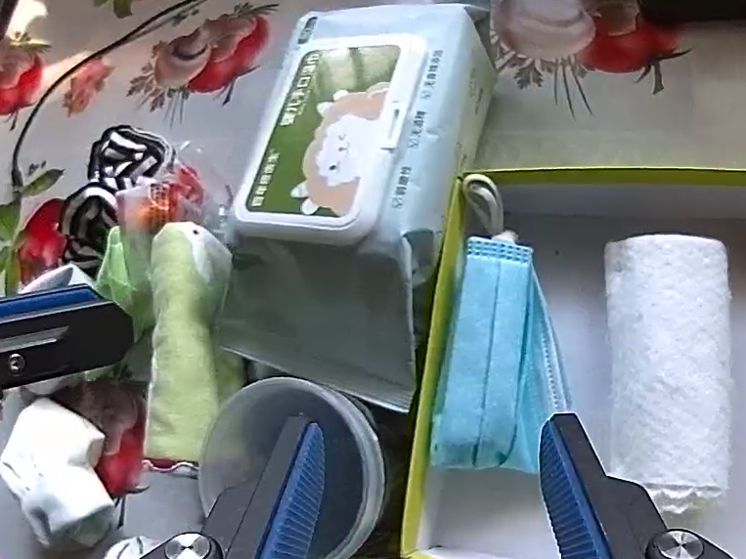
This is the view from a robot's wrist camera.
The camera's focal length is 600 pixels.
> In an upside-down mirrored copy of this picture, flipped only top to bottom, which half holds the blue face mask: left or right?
right
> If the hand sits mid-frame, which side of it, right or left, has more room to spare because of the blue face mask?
left
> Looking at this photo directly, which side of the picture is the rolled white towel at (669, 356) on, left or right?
right
